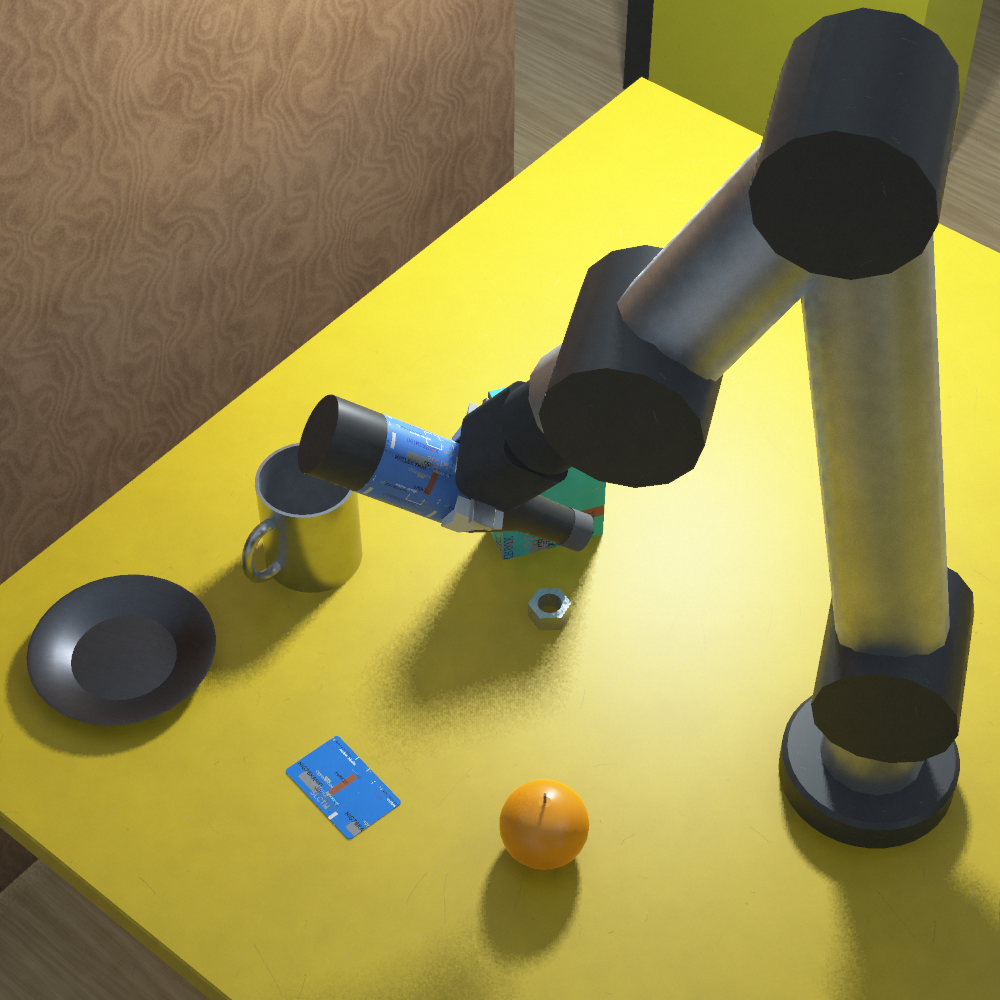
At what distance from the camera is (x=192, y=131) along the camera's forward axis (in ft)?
6.53

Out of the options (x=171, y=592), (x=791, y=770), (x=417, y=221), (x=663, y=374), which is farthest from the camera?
(x=417, y=221)

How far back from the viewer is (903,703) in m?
1.47

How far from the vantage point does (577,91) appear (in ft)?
11.14

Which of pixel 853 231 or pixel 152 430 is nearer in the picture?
pixel 853 231

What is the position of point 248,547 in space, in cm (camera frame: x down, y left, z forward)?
(4.0, 21.1, 170.8)

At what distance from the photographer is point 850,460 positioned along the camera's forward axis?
52.36 inches

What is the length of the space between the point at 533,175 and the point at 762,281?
0.95 m

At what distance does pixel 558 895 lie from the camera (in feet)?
5.18

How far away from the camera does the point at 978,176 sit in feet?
10.67

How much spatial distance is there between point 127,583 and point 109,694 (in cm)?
11.0

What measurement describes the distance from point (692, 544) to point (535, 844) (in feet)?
1.22

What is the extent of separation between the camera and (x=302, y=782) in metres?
1.65

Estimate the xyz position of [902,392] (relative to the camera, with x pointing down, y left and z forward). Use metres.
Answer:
(-0.068, -0.253, 1.281)

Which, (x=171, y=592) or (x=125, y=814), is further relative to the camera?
(x=171, y=592)

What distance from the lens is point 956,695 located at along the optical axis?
4.842 ft

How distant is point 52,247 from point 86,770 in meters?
0.53
